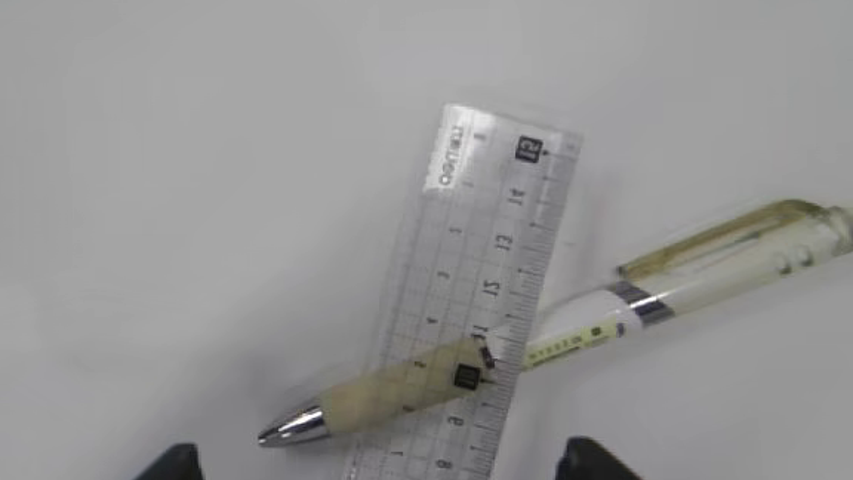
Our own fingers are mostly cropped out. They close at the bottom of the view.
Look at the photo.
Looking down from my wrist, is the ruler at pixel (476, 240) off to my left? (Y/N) N
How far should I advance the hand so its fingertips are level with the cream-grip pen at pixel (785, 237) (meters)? 0.05 meters
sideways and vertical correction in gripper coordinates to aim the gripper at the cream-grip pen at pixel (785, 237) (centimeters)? right 9 centimeters, up 2 centimeters
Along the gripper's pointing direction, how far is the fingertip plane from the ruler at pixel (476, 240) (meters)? 0.04 meters
